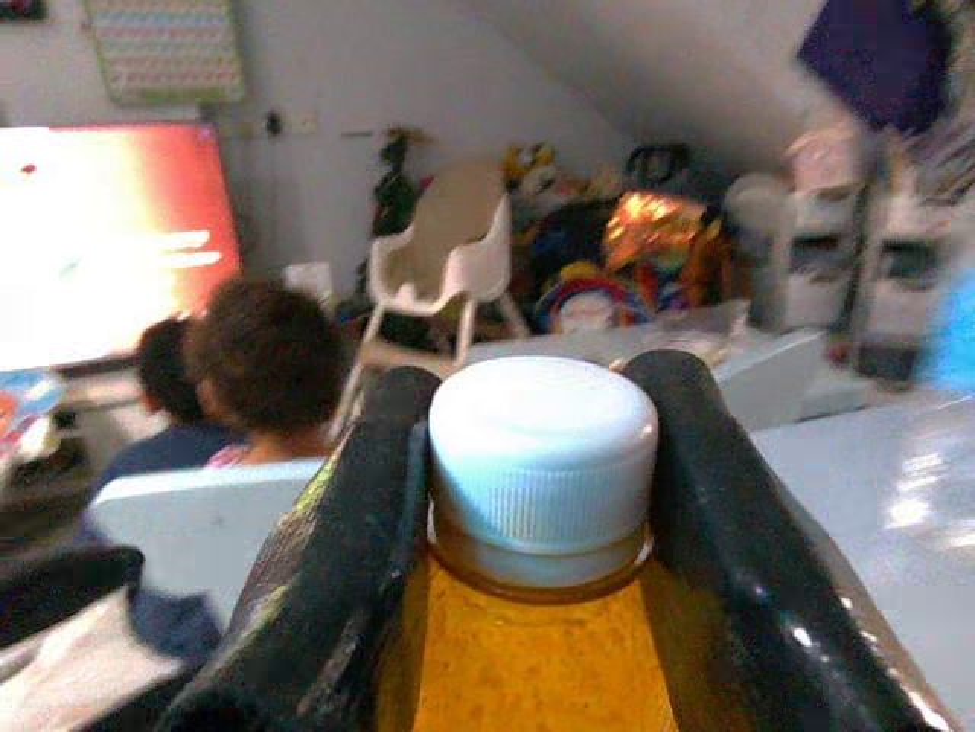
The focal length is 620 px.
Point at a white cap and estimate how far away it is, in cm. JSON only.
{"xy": [543, 441], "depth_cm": 6.7}
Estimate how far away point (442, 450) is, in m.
0.071
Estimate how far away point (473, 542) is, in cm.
7.1
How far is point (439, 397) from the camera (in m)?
0.079
